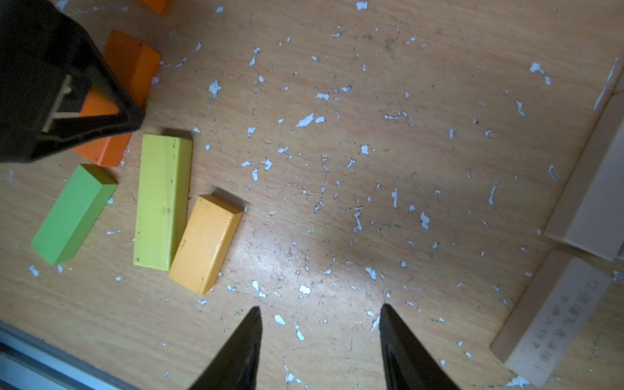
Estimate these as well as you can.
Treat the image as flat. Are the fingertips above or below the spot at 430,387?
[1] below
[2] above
2

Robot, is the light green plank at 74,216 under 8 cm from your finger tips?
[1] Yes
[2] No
2

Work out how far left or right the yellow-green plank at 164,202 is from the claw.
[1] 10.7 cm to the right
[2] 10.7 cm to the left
2

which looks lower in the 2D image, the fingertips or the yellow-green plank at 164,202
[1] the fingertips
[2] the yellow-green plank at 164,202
1

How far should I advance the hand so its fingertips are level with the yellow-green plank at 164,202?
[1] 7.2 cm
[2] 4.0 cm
1

